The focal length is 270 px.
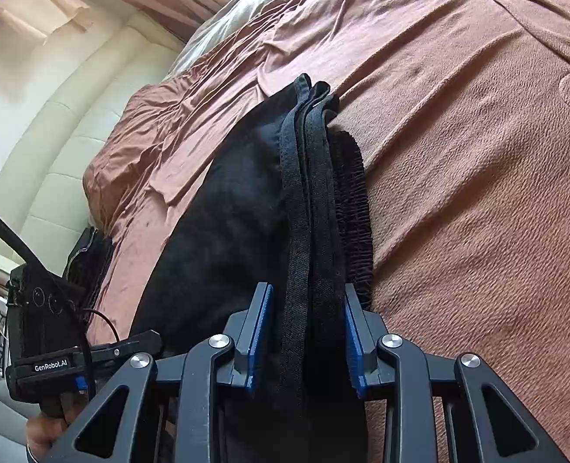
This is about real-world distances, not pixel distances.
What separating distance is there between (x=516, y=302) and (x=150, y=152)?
899 millimetres

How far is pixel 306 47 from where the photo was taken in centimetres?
37.5

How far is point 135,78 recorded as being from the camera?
3.832 ft

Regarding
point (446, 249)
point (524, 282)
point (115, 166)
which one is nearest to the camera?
point (524, 282)

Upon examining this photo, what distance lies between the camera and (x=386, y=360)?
0.073 m

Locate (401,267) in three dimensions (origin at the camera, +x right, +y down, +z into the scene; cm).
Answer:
(6.3, 2.0, 13.9)

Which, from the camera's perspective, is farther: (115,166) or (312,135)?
(115,166)

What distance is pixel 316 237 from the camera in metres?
0.129

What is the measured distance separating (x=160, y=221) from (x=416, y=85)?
0.458 m

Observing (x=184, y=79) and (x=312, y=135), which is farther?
(x=184, y=79)

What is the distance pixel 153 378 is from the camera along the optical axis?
6.5 cm

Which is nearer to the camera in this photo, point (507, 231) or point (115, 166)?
point (507, 231)

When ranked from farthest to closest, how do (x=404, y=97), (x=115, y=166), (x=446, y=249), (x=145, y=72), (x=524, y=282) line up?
(x=145, y=72) > (x=115, y=166) > (x=404, y=97) > (x=446, y=249) > (x=524, y=282)

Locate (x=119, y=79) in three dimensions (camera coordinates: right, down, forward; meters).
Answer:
(-0.910, -0.799, 1.103)

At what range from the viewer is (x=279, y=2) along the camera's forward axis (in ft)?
2.062

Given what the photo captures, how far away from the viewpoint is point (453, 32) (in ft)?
0.582

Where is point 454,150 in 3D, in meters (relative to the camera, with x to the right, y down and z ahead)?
(0.104, -0.050, 0.141)

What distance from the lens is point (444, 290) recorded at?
11.8cm

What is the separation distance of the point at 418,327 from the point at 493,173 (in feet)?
0.312

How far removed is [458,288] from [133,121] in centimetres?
114.6

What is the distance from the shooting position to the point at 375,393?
66mm

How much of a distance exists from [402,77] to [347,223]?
6.13 inches

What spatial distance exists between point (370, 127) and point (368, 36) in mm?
181
